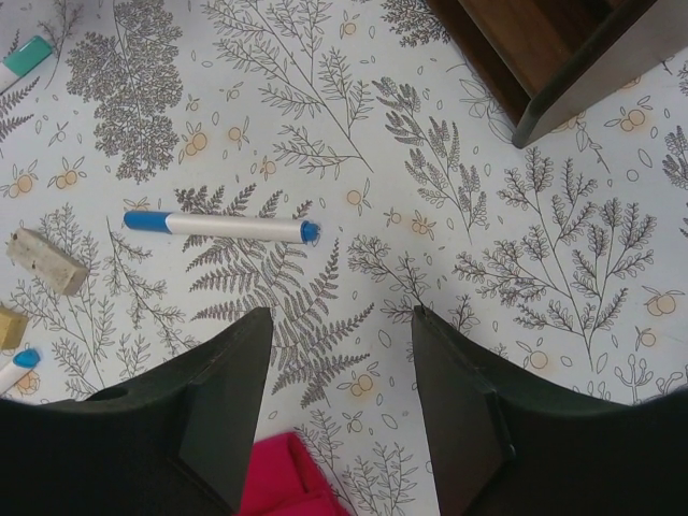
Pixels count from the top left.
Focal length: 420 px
What's the camera's distance to the surface at [191, 101] (inches)? Digits only.
Answer: 10.8
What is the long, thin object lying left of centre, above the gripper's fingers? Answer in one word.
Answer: Marker
Can you tell how far the surface at [183, 144] is from the camera (inches)? Digits only.
Answer: 10.7
Figure out the depth difference between the surface at [157, 190] and the closer surface at [214, 491]
Give it in inches. Digits only.
Answer: 7.3
From where this photo was taken, how far away is the blue pen near [220, 225] (inches)? Digits only.
Answer: 9.9
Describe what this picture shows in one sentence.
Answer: A gripper's two black fingers reach over a white surface patterned with plants, where there are markers, small blocks, a red cloth and a brown wooden object.
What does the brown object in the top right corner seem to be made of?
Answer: It seems to be made of wood.
